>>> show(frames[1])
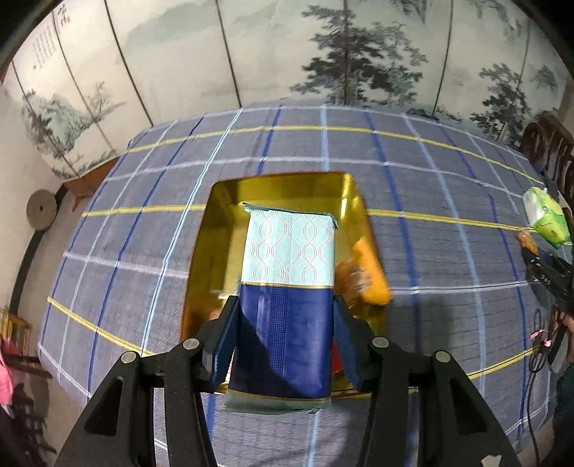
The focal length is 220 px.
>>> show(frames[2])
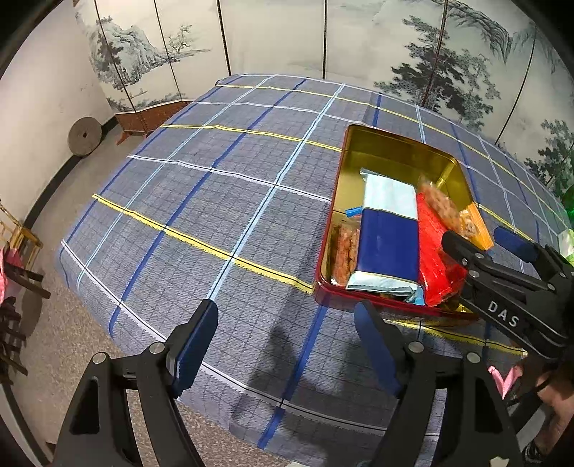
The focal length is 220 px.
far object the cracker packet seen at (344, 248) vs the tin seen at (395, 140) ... The tin.
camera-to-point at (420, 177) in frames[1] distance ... 30.7 centimetres.
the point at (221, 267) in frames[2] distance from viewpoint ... 21.9 centimetres.
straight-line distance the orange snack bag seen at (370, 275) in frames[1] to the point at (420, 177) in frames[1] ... 24.3 centimetres.
